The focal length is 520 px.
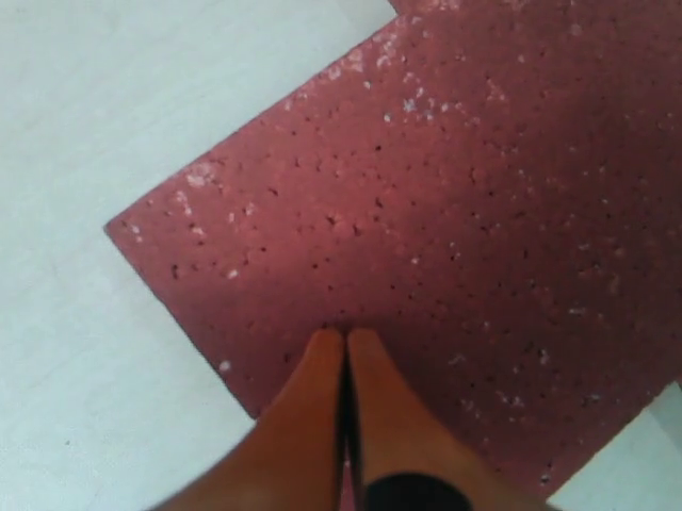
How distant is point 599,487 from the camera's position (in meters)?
0.19

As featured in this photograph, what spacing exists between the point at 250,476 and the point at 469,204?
8.8cm

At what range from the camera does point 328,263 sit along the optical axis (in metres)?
0.12

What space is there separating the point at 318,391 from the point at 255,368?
0.123 ft

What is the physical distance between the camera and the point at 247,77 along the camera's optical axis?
0.579 ft

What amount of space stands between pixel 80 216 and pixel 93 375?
5.0cm

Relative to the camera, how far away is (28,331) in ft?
0.53

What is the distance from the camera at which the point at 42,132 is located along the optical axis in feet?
0.55

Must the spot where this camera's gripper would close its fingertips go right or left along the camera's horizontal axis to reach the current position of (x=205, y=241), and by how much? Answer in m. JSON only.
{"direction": "left", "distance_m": 0.033}

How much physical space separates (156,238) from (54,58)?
88 mm

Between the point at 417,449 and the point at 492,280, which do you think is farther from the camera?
the point at 492,280

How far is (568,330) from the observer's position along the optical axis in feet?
0.44

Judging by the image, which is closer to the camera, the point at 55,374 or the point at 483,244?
the point at 483,244

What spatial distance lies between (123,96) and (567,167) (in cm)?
13.6

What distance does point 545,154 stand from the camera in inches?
5.36

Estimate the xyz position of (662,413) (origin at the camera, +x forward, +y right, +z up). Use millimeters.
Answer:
(191, 117, -66)

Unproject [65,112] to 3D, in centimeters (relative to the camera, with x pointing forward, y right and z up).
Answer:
(16.8, -8.7, 3.8)

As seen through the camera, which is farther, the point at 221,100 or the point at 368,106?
the point at 221,100

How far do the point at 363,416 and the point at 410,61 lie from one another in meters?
0.09

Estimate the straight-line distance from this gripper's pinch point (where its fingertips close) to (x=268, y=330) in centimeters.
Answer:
2.1

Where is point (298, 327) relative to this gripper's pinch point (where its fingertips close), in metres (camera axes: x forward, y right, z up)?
(0.004, -0.011, 0.009)

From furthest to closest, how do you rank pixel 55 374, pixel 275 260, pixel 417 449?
pixel 55 374, pixel 275 260, pixel 417 449

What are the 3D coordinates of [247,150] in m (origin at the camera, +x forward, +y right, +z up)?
(0.124, -0.022, 0.019)

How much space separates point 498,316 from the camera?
0.431 feet

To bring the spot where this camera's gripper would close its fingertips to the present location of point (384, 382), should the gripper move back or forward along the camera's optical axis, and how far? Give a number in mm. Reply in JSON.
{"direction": "back", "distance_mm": 29}

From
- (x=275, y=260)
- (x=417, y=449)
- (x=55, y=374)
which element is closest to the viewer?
(x=417, y=449)

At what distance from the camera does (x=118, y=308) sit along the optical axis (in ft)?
0.55
